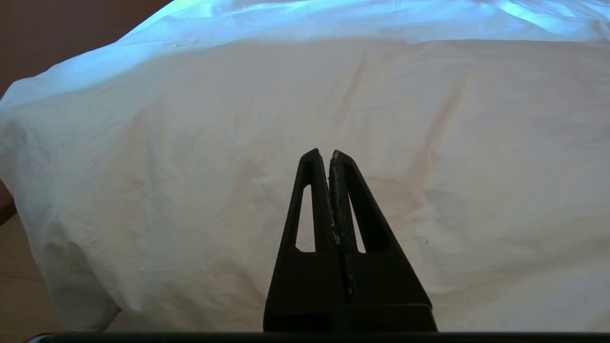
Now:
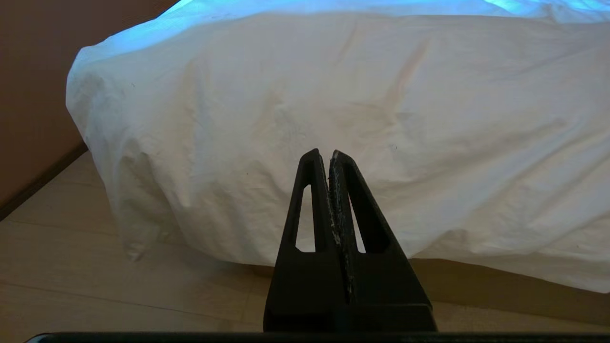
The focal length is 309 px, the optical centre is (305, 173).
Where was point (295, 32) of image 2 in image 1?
[285, 67]
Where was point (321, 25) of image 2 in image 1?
[320, 56]
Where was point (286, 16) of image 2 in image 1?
[274, 44]
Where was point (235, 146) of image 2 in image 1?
[198, 236]
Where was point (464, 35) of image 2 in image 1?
[510, 72]
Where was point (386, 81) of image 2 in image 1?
[409, 142]
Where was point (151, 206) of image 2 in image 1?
[98, 292]
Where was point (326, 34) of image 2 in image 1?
[326, 70]
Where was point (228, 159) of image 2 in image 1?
[190, 254]
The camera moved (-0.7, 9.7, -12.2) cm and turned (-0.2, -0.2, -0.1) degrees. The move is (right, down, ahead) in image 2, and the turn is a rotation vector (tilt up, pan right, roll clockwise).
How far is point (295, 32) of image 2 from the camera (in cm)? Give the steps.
Same point in image 1: (285, 67)
Lens distortion: small
Corrected for the turn = (285, 67) rotated by (0.2, 0.2, 0.1) degrees = (286, 66)
Parallax in y = 66 − 32 = 34 px
Pixels from centre = 66 − 173 = -107 px
Depth = (focal length × move down − pixels from centre × move ahead) / parallax = (309 × 9.7 − (-107) × (-12.2)) / 34 = (2997.3 − 1305.4) / 34 = 1691.9 / 34 = 49.8 cm
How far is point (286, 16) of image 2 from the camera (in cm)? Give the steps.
Same point in image 1: (274, 44)
Lens distortion: small
Corrected for the turn = (274, 44) rotated by (0.2, 0.2, 0.1) degrees = (275, 43)
Parallax in y = 43 − 16 = 27 px
Pixels from centre = 43 − 173 = -130 px
Depth = (focal length × move down − pixels from centre × move ahead) / parallax = (309 × 9.7 − (-130) × (-12.2)) / 27 = (2997.3 − 1586) / 27 = 1411.3 / 27 = 52.3 cm
